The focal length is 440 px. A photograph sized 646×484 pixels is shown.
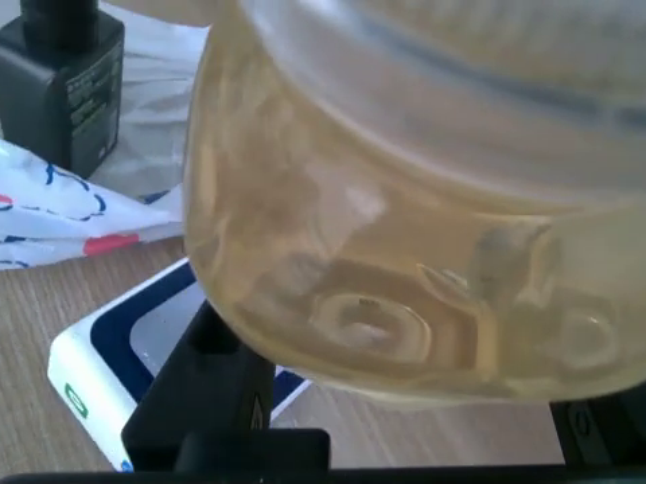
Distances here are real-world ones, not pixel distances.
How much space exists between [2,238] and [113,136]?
0.10 meters

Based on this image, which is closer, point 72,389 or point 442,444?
point 72,389

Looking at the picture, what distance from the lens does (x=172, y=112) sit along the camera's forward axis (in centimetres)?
34.7

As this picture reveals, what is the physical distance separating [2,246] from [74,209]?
0.05 metres

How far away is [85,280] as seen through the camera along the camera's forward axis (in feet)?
0.88

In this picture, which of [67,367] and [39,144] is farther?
[39,144]

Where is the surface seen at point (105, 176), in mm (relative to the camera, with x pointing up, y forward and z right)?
(43, 299, -141)

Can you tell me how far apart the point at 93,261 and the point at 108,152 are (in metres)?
0.07

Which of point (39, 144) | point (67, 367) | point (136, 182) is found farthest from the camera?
point (136, 182)

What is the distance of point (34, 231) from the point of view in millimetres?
224

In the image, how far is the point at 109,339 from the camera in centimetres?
20.3

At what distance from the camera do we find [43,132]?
9.57 inches

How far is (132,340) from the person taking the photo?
205mm

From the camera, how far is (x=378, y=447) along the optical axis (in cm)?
28.0

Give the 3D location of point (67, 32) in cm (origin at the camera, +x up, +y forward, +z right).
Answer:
(9.9, 21.8, -12.0)

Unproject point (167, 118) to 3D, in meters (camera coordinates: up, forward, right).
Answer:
(0.093, 0.343, -0.116)

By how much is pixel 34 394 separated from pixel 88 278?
6.7cm

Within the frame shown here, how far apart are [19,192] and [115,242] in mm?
57

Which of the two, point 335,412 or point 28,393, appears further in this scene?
point 335,412

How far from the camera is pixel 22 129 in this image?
0.25 m

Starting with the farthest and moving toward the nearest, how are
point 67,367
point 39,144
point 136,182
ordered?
point 136,182 → point 39,144 → point 67,367

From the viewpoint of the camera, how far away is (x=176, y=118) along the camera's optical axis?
1.132 ft

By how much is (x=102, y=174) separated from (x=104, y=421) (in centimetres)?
16.5
